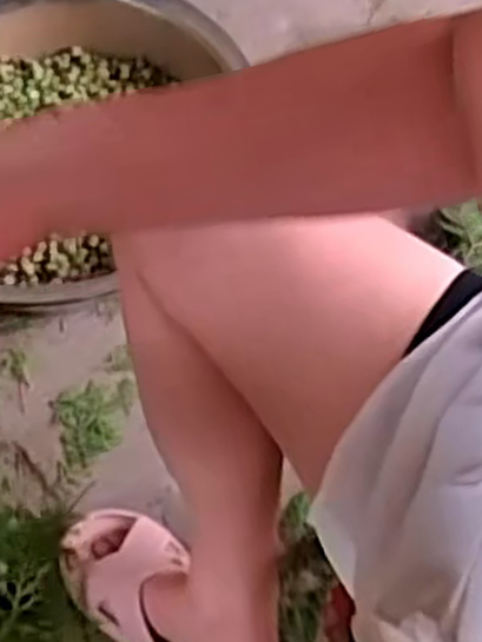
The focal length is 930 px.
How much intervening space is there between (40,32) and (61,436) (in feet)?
1.57

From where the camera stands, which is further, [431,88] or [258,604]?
[258,604]

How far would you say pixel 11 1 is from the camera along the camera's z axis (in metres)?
1.05

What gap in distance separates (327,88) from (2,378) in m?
0.65

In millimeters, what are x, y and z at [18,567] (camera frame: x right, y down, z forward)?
(-204, 220, 889)

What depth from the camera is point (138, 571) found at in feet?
2.72

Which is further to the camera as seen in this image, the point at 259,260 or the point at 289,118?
the point at 259,260

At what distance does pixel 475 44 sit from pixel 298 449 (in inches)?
13.14

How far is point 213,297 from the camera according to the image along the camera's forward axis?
1.930 feet

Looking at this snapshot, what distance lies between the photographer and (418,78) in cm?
40.4

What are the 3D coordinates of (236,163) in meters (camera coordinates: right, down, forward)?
(-0.002, -0.070, 0.409)

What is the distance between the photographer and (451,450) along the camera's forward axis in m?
0.51

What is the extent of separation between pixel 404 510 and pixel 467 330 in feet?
0.35

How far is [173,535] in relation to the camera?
0.88 meters

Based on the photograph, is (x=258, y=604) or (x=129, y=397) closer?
(x=258, y=604)

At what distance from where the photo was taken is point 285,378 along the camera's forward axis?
621 mm

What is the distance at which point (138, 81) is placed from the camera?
1.11m

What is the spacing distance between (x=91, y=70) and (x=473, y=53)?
2.540 feet

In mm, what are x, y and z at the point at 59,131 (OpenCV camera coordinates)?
(-78, -81, 392)

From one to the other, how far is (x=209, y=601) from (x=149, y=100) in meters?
0.45

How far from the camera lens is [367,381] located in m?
0.61

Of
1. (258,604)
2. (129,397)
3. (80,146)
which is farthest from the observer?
(129,397)

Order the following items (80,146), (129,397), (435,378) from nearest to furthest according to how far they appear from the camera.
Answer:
(80,146), (435,378), (129,397)
